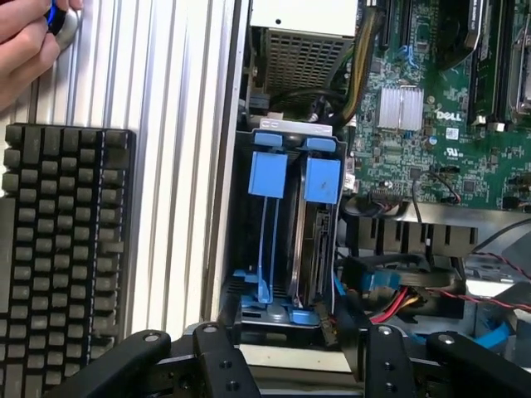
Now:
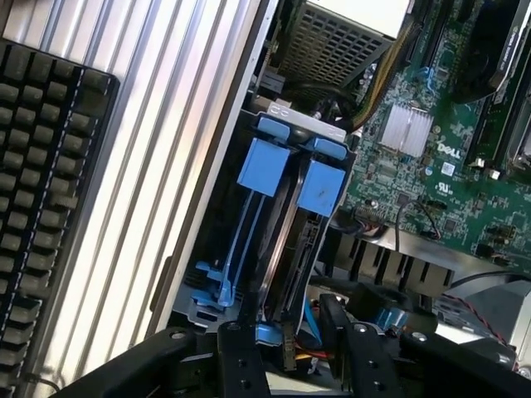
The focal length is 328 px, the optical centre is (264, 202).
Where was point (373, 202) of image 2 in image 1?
[386, 182]
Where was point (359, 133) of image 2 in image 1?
[354, 123]
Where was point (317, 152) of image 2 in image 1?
[311, 150]
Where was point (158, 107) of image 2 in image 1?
[172, 146]
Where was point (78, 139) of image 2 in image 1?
[112, 191]
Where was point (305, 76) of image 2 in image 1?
[291, 86]
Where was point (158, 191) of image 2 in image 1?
[189, 219]
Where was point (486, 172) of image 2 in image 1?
[491, 127]
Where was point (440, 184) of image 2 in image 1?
[449, 149]
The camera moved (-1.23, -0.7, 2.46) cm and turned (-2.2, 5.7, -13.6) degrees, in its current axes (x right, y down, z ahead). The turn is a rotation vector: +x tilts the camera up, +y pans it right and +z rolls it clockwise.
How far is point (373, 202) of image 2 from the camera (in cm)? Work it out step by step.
In image 1: (386, 182)
Lens distortion: small
With the camera's turn undone = (386, 182) rotated by (2.2, -5.7, 13.6) degrees = (353, 195)
Shift in x = 353 − 373 = -20 px
Pixels from centre = 353 − 264 = 89 px
Depth = (focal length × move right − pixels from centre × move ahead) / shift = (328 × (-1.23) − 89 × 2.46) / (-20) = (-403.44 − 218.94) / (-20) = -622.38 / (-20) = 31.1 cm
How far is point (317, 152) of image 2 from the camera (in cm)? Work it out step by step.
In image 1: (311, 150)
Lens distortion: small
With the camera's turn undone = (311, 150) rotated by (2.2, -5.7, 13.6) degrees = (291, 146)
Shift in x = 291 − 317 = -26 px
Pixels from centre = 291 − 264 = 27 px
Depth = (focal length × move right − pixels from centre × move ahead) / shift = (328 × (-1.23) − 27 × 2.46) / (-26) = (-403.44 − 66.42) / (-26) = -469.86 / (-26) = 18.1 cm
